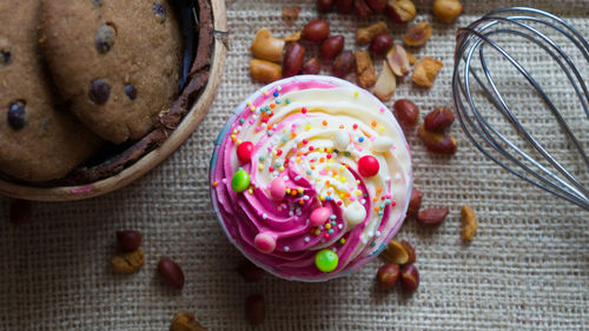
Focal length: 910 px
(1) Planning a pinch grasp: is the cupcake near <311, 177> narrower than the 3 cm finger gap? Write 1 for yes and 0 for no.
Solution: 0
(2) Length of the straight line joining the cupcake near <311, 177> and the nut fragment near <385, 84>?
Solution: 7.1 cm.
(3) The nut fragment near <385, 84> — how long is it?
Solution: 1.5 cm.
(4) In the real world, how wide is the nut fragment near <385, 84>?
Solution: 0.8 cm.
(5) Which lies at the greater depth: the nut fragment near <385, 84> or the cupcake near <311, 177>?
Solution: The nut fragment.
